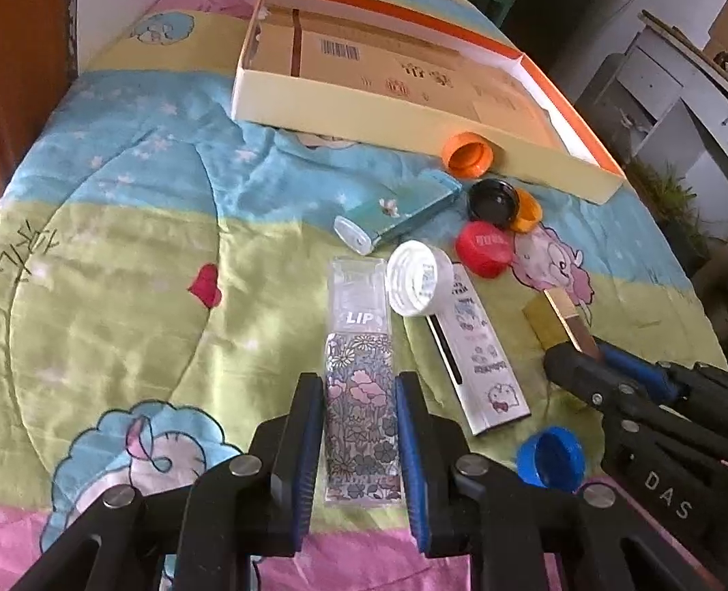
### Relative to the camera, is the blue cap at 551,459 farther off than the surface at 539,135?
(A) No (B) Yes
(A) No

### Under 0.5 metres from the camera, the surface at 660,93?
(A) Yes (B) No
(B) No

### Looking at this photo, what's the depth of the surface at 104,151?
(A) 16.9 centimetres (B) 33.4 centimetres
(A) 16.9 centimetres

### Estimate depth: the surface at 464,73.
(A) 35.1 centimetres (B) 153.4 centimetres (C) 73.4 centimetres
(A) 35.1 centimetres

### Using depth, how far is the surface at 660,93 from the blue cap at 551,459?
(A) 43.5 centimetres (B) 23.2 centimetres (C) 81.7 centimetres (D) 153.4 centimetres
(D) 153.4 centimetres

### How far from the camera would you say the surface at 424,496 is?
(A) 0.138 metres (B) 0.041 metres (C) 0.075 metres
(C) 0.075 metres

